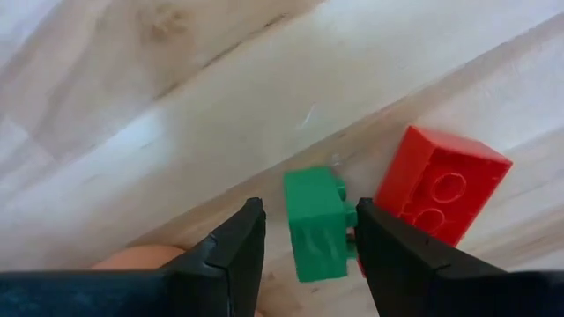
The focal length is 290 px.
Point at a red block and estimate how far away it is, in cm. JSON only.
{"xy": [447, 171], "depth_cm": 9.9}
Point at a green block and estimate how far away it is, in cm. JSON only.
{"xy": [322, 215], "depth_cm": 9.2}
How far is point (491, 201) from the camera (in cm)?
13.4
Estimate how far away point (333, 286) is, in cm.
15.7
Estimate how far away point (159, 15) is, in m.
0.090
